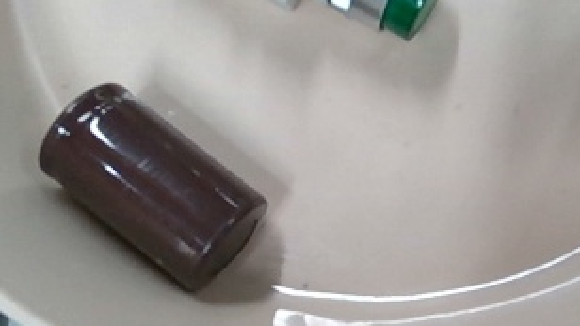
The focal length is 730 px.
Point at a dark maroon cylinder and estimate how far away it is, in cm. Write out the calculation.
Location: (121, 161)
Edges: (62, 111), (236, 253)
Apparent size = √((236 - 62)² + (253 - 111)²) = 225 px
Real size ≈ 5.7 cm
Distance from the camera = focal length × real size / apparent size = 730 × 5.7 / 225 = 18.5 cm
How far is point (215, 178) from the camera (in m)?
0.190
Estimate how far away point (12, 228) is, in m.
0.170
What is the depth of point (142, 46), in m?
0.206
